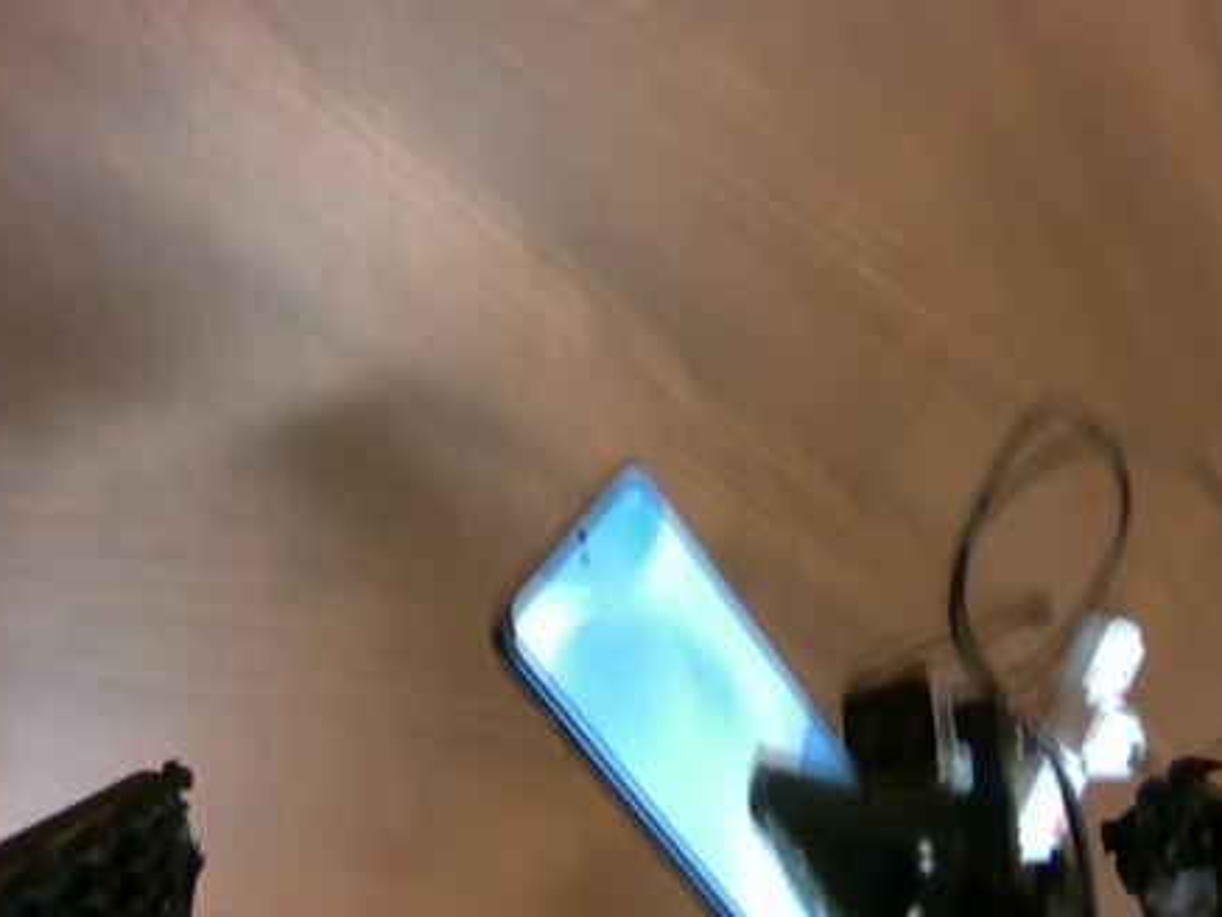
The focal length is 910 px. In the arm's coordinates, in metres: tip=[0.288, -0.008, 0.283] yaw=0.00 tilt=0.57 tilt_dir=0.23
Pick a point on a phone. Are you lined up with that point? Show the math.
Phone: at (638, 652)
Spot straight below the gripper: (211, 369)
Error right in the picture ≈ 0.073 m
Error up in the picture ≈ -0.053 m
Picture right, in the arm's axes = (cos(yaw), sin(yaw)) = (cos(0.00), sin(0.00)) = (1.000, 0.000)
Picture up, in the arm's axes = (-sin(yaw), cos(yaw)) = (0.000, 1.000)
Move = error right * picture right + error up * picture up = 0.073 * (1.000, 0.000) + (-0.053) * (0.000, 1.000) = (0.073, -0.053) m
Goal = tip + move = (0.288, -0.008) + (0.073, -0.053) = (0.361, -0.061) m
Length of the move = sqrt(0.073^2 + (-0.053)^2) = 0.090 m
Lined up (within 0.02 m)? 0.090 >= 0.02, so no
